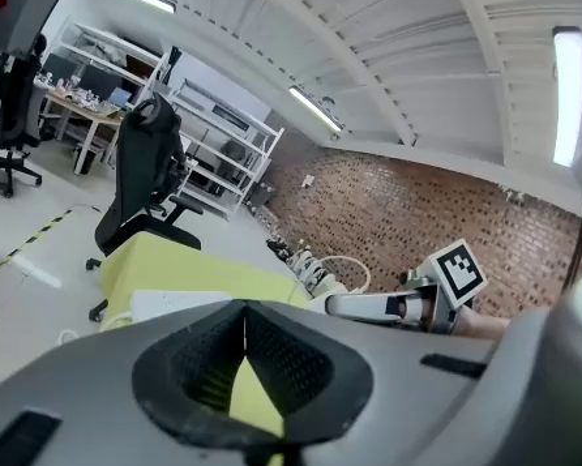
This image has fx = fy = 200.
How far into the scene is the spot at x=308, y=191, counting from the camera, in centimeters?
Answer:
approx. 431.5 cm
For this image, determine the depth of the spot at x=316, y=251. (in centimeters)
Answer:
approx. 355.5 cm
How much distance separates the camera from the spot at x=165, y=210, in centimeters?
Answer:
approx. 204.5 cm
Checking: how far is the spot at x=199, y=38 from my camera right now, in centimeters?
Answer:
approx. 217.7 cm
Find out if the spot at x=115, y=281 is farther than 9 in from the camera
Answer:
yes
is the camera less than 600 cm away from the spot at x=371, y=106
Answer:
yes
